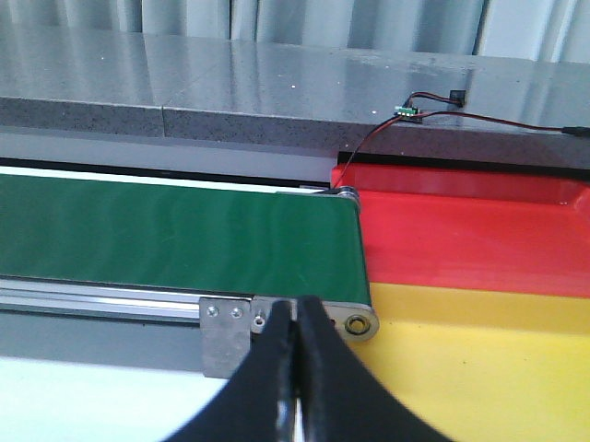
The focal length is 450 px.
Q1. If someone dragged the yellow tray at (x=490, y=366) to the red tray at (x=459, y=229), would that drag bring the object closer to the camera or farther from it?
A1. Farther.

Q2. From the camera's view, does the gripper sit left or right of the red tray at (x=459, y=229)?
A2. Left.

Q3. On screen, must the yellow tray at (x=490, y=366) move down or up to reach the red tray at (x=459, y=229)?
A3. Up.

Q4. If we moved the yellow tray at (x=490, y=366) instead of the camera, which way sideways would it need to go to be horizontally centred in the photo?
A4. Left.

